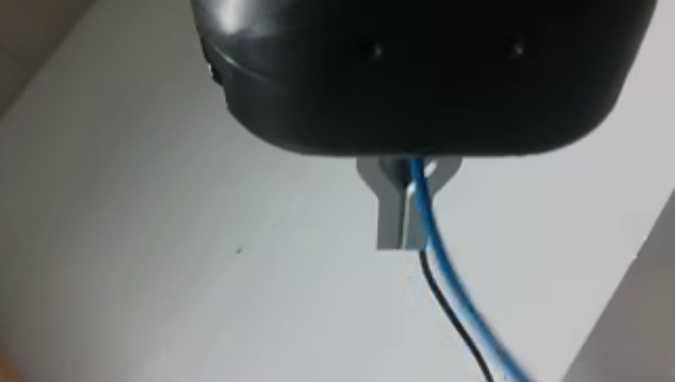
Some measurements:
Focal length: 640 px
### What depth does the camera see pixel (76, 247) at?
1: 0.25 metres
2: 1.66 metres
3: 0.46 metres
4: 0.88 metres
2

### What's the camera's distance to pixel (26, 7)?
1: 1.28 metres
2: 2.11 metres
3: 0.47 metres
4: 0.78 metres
2

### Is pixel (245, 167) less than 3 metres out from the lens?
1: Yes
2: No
1

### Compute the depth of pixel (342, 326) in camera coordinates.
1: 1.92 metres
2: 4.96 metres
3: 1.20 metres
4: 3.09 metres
3

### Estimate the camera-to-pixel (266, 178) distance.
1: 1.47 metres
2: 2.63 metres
1

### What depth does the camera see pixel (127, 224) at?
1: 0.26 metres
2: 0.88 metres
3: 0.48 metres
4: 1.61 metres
4

